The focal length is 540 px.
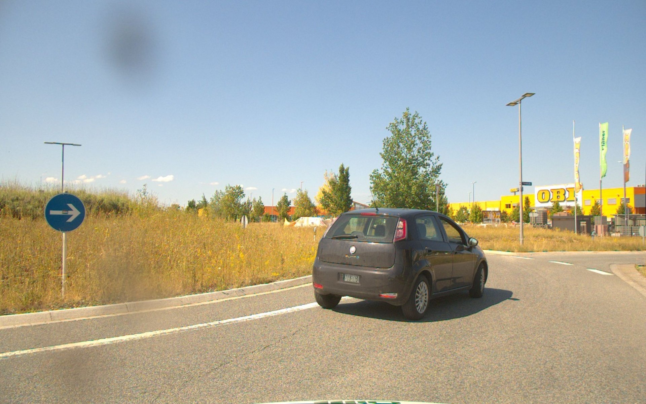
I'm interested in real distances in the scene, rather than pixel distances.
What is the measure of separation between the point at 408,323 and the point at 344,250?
4.11 feet

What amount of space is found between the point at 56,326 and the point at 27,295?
4.86ft

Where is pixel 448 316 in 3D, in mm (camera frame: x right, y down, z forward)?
(1685, 1583, 7635)

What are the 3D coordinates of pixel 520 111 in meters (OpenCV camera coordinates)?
(9.27, -4.02, 26.24)

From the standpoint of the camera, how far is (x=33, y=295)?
7960mm

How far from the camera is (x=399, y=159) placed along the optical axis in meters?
50.4

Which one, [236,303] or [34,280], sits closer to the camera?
[236,303]

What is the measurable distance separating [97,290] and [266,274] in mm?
3282

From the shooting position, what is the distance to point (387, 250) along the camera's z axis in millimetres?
6962

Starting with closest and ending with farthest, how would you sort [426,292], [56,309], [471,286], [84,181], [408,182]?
[426,292]
[56,309]
[471,286]
[84,181]
[408,182]

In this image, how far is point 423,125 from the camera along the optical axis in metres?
49.5

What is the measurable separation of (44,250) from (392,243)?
7.00 m

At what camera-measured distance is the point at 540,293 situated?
9940 mm

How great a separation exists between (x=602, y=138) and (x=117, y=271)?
149ft

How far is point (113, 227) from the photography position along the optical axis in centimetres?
1380

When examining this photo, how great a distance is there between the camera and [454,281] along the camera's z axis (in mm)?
8499

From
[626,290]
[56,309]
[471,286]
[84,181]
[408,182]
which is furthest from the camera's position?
[408,182]

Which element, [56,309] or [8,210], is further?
[8,210]

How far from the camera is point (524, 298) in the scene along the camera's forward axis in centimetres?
931

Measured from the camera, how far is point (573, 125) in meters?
45.4

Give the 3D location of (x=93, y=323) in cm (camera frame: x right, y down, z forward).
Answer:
(-298, 151, 688)

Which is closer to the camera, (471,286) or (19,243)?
(471,286)

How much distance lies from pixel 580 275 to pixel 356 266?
8.61 m
